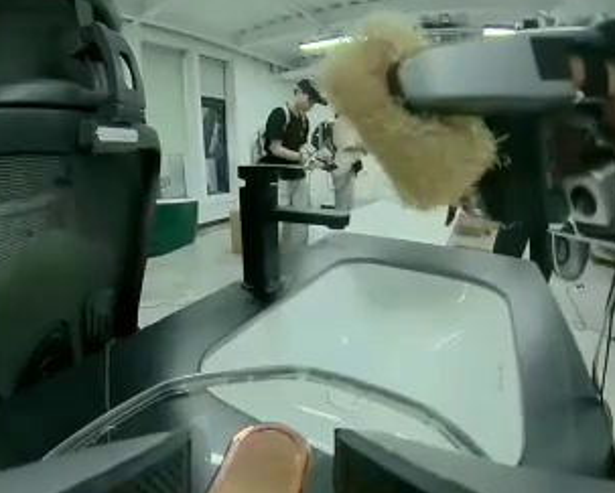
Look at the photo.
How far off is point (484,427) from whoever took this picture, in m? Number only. 0.203
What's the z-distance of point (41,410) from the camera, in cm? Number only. 18.0
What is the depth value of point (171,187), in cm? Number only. 398.4
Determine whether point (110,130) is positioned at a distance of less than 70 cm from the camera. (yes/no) Yes
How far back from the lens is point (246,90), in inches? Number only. 180.0
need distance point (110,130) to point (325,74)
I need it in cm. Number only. 28.8
